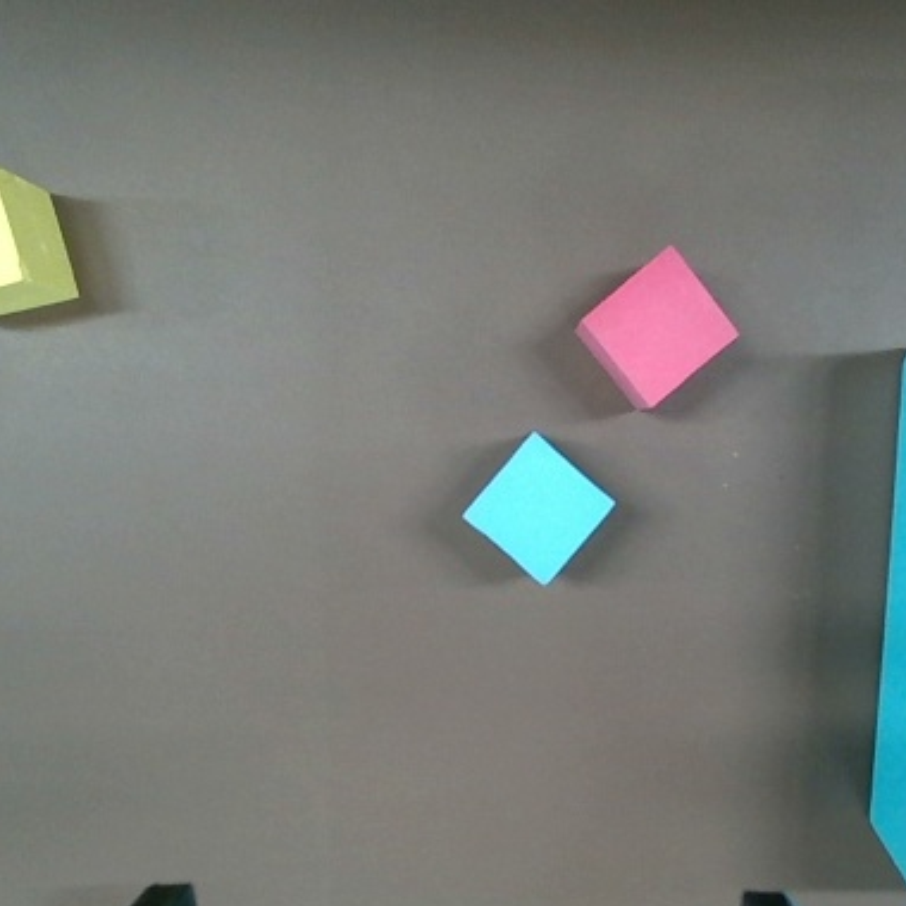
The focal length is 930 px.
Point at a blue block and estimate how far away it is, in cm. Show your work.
Pixel: (540, 511)
Edge pixels: (498, 474), (581, 545)
Size in pixels = √((581 − 498)² + (545 − 474)²) = 109 px
Physical size ≈ 5.8 cm
Depth = focal length × physical size ÷ size in pixels = 930 × 5.8 ÷ 109 = 49.5 cm
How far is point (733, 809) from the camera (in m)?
0.584
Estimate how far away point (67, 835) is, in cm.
58.2
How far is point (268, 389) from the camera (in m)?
0.541
